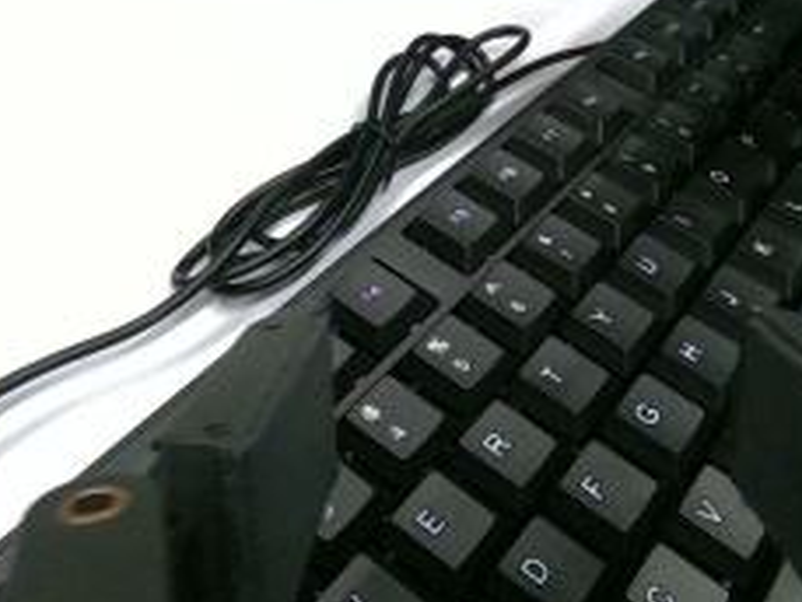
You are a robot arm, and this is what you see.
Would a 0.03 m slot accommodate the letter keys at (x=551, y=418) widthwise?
yes
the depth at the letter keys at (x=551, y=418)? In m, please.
0.146
